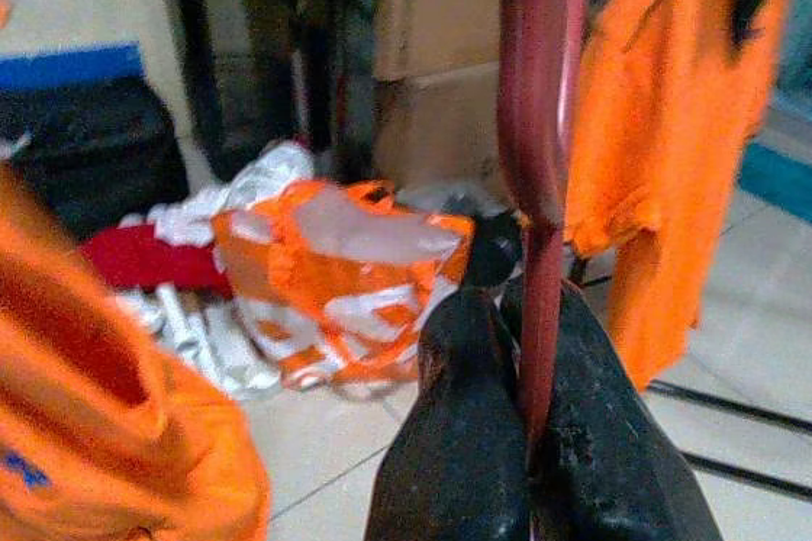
1. Edge to edge, how wide is the orange bag at [340, 273]?
[a] 4.1 in [b] 23.8 in [c] 7.3 in [d] 13.2 in
d
2. Of the two, the ribbed orange fabric at [672, 99] and the orange bag at [340, 273], which one is farther back?
[a] the orange bag [b] the ribbed orange fabric
a
